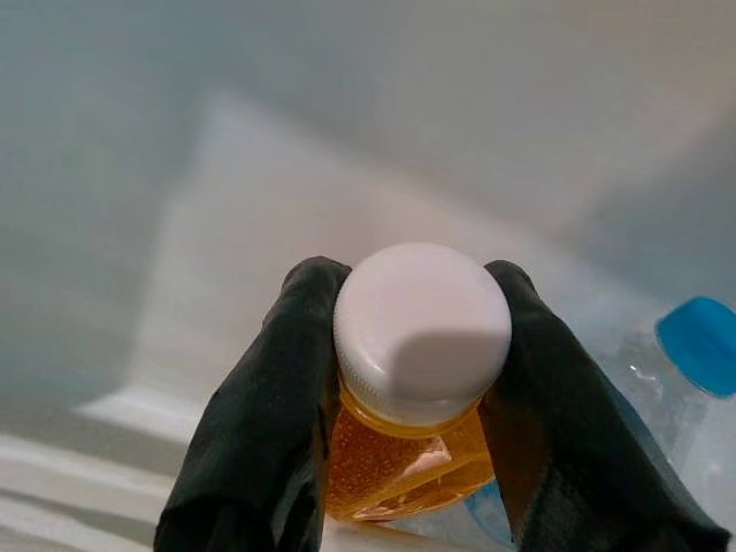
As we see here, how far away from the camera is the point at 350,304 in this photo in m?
0.07

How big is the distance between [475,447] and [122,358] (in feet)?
0.59

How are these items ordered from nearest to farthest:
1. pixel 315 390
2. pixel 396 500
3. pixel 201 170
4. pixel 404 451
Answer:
pixel 315 390, pixel 404 451, pixel 396 500, pixel 201 170

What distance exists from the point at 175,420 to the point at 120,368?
35mm

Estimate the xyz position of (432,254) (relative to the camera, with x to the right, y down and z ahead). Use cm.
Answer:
(1.1, -0.3, 8.0)

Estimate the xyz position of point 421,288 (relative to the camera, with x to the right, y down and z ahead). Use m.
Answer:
(0.008, 0.003, 0.074)

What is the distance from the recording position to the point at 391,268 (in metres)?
0.08

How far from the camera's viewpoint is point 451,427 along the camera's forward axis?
79 millimetres

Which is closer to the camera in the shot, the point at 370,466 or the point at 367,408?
the point at 367,408

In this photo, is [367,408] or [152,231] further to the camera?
[152,231]

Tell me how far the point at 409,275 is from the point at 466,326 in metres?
0.01

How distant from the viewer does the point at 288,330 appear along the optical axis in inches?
2.66

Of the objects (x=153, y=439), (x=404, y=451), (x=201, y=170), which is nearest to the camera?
(x=404, y=451)

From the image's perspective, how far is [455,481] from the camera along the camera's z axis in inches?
4.04

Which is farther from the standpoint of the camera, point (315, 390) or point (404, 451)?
point (404, 451)

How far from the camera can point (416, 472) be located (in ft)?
0.32

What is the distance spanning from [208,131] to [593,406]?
12.8 cm

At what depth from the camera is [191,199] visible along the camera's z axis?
0.15 meters

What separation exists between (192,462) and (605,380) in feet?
0.19

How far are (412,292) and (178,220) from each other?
0.381 feet

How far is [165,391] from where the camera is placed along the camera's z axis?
0.22 meters

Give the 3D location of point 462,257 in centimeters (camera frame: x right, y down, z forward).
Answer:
(1.6, -0.3, 8.0)

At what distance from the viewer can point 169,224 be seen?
0.16 metres
